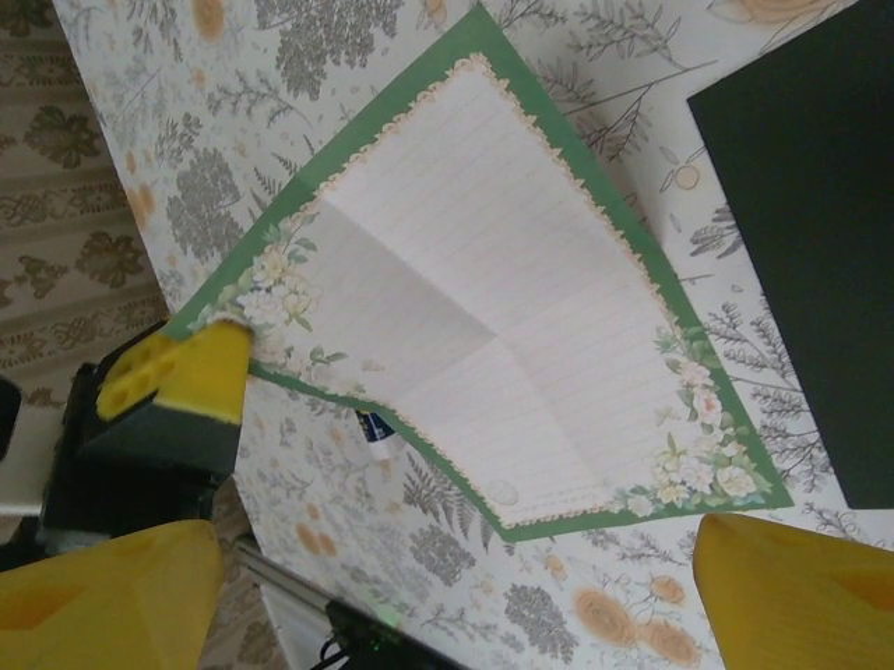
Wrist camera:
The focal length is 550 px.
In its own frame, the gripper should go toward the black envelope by 0.119 m right and 0.057 m up.
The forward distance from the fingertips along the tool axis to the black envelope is 0.128 m.
